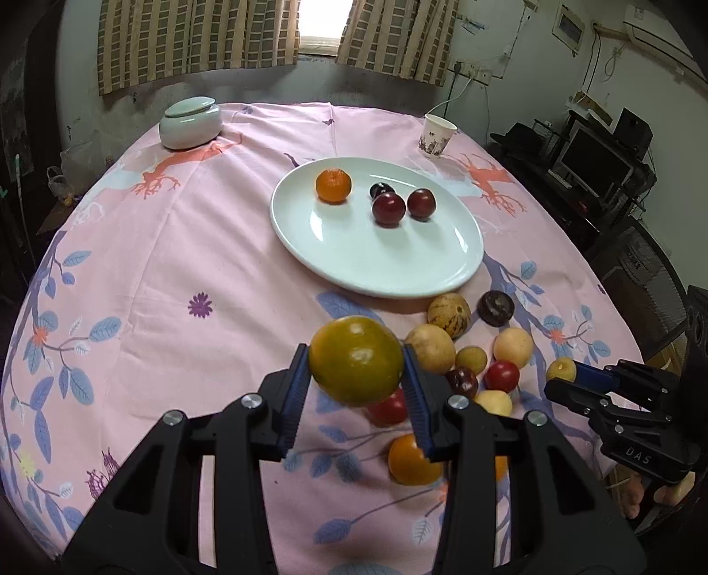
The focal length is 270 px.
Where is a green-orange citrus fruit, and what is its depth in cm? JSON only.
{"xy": [356, 361], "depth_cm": 10.1}
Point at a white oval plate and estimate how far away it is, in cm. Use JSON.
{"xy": [354, 257], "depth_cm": 28.7}
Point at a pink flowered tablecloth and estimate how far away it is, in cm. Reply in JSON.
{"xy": [155, 266], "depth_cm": 23.5}
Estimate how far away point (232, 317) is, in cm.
22.2
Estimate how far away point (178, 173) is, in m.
0.352
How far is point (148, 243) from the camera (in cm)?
25.0
